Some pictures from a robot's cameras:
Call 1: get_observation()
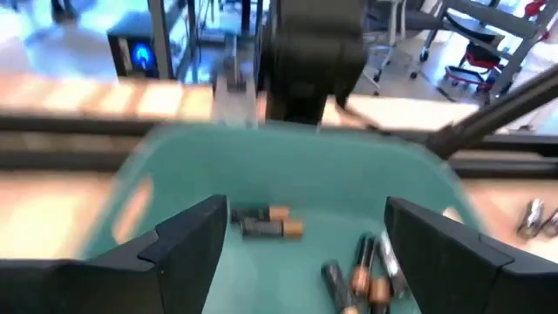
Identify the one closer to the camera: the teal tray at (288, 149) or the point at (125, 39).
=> The teal tray at (288, 149).
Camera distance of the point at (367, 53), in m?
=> Around 0.213 meters.
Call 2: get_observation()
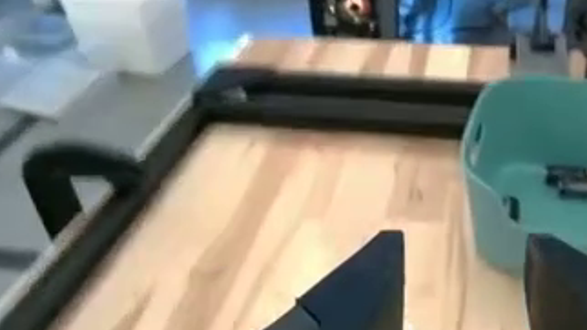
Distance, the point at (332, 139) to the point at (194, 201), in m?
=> Around 0.129 meters.
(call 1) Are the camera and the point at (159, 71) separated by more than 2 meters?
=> No.
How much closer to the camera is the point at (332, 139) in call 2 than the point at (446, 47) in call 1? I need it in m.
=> 2.787 meters.
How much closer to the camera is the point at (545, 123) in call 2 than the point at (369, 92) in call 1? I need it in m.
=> 1.875 meters.
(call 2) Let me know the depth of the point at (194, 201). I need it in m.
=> Around 0.476 meters.
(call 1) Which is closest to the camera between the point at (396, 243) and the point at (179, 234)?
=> The point at (179, 234).
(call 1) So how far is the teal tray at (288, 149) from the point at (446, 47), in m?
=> Around 3.891 meters.
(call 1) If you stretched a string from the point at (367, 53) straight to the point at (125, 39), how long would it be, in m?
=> Around 1.740 meters.
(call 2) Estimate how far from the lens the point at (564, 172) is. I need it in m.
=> Around 0.421 meters.
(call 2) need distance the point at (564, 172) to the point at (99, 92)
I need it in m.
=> Around 2.285 meters.
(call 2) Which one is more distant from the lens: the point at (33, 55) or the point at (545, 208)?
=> The point at (33, 55).
